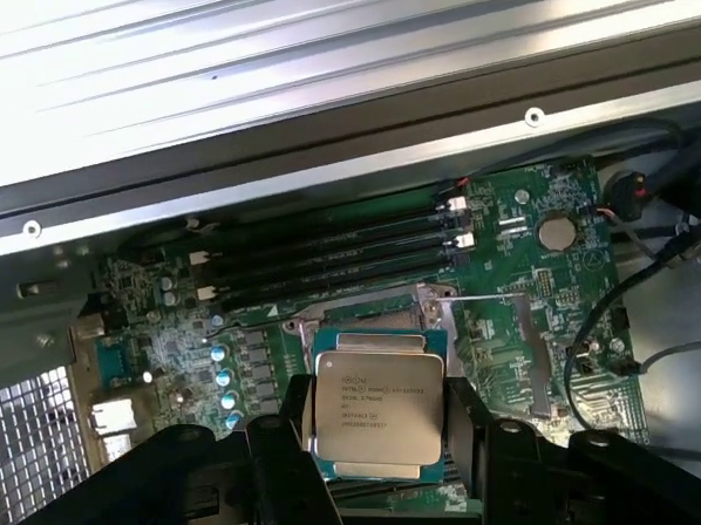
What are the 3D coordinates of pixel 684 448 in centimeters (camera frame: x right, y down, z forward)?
(20.1, 11.2, 27.8)

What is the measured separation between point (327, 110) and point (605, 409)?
0.246 m

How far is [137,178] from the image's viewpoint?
0.122 m

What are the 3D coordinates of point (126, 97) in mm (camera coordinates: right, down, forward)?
(-147, -108, 298)

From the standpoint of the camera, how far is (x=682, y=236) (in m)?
0.227

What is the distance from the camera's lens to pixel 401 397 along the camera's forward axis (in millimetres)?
138

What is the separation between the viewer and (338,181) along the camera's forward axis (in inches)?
4.83

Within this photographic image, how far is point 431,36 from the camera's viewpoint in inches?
11.34

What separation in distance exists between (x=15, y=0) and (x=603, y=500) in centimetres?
41.1

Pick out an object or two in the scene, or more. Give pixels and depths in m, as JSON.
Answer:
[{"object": "cpu", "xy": [376, 402], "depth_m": 0.138}]

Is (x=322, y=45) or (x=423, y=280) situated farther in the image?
(x=322, y=45)

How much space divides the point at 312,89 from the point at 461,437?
238 millimetres

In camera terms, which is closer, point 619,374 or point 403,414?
point 403,414

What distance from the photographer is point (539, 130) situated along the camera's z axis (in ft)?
0.386

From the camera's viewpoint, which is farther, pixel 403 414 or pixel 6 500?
pixel 6 500

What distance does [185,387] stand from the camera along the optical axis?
279 millimetres

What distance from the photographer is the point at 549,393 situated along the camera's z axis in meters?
0.268

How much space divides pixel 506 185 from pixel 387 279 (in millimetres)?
88
